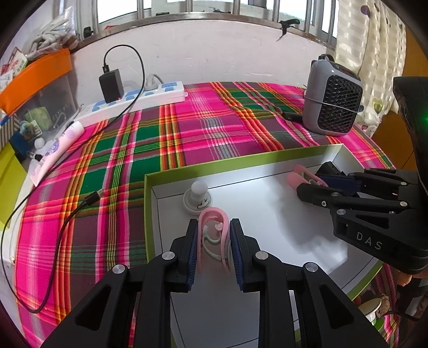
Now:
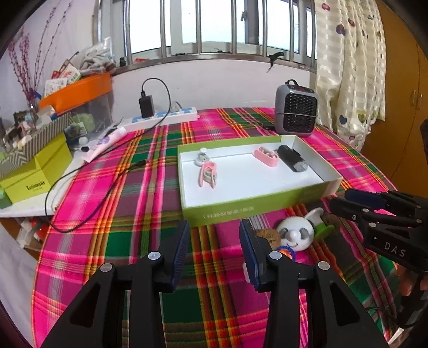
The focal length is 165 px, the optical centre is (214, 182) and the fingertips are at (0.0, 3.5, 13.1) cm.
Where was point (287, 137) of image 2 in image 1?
[333, 148]
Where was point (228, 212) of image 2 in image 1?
out of view
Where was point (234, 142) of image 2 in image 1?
[252, 161]
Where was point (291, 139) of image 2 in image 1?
[336, 149]
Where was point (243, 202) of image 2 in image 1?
out of view
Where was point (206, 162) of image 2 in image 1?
[207, 208]
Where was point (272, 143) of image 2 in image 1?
[311, 157]
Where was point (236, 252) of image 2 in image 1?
out of view
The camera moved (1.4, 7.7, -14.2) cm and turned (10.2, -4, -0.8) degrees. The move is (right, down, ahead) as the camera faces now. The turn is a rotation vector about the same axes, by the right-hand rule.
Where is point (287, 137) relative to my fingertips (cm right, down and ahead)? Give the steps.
Match in image 1: (333, 148)
Lens distortion: too large to triangulate
Depth by eye ≈ 30.4 cm
Right of the camera ≈ 14.9 cm
Down from the camera ≈ -9.0 cm
From the fingertips = (right, down, depth) - fingertips = (14.9, -9.0, 30.4) - (0.0, 3.5, 13.1) = (14.9, -12.5, 17.3) cm
Would the fingertips close on that exact spot? no
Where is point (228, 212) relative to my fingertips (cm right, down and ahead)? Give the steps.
Match in image 1: out of view, so can't triangulate
Depth by eye ≈ 18.2 cm
Right of the camera = (x - centre x) × depth / focal length = (228 - 214) × 18.2 / 165 = 1.5 cm
Down from the camera = (y - centre y) × depth / focal length = (212 - 182) × 18.2 / 165 = 3.3 cm
From the fingertips = (right, down, depth) - fingertips = (1.5, 3.3, 18.2) - (0.0, 3.5, 13.1) = (1.5, -0.2, 5.1) cm
Would the fingertips close on that exact spot? no
